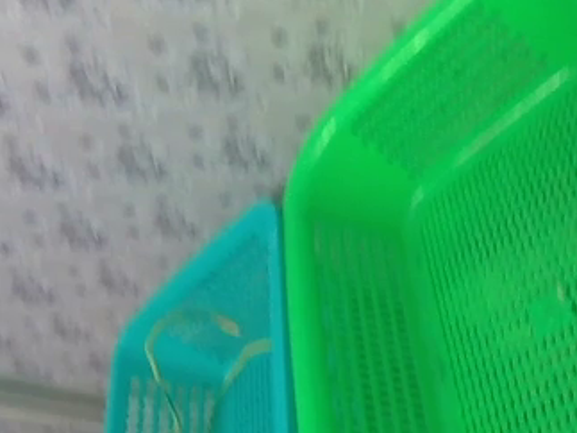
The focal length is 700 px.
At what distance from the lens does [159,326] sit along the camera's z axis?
2.128 feet

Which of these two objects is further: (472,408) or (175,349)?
(175,349)

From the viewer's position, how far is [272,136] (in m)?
0.59

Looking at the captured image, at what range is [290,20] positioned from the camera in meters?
0.51

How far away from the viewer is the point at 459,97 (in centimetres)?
48.3

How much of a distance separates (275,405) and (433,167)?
216 millimetres

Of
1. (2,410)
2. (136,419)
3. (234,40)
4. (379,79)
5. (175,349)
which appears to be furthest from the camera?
(2,410)

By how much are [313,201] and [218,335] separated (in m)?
0.21

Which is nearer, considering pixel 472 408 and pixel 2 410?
pixel 472 408

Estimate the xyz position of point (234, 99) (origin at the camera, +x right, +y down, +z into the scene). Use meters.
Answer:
(-0.040, -0.091, 0.561)

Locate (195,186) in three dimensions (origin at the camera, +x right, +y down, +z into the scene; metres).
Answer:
(-0.080, -0.025, 0.638)

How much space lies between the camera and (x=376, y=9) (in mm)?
499

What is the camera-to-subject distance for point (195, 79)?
54.4cm

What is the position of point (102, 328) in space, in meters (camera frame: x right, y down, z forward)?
(-0.206, 0.127, 0.819)

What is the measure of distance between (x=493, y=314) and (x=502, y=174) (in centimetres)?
10.2

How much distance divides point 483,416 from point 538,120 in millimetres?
203

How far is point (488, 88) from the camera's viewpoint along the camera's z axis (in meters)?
0.48

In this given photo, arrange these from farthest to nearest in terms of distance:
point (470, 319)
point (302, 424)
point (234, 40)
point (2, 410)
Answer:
point (2, 410)
point (234, 40)
point (470, 319)
point (302, 424)

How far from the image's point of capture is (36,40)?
0.52 meters

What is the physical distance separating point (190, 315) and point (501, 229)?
0.31 m

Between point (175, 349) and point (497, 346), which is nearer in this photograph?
point (497, 346)

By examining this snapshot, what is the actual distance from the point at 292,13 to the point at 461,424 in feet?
0.99

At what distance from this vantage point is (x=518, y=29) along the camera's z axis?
442mm
